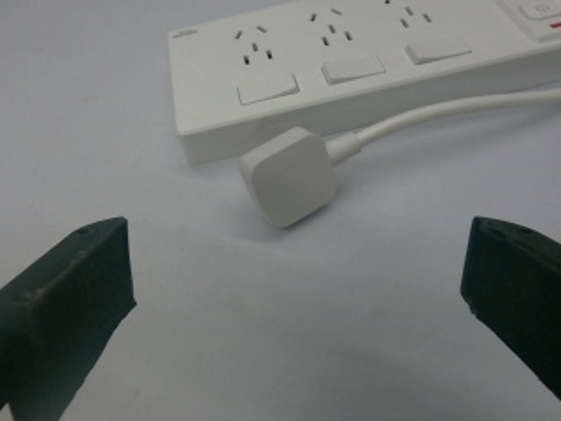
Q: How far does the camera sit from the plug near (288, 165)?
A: 158 mm
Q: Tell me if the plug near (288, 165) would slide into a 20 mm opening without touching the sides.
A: No
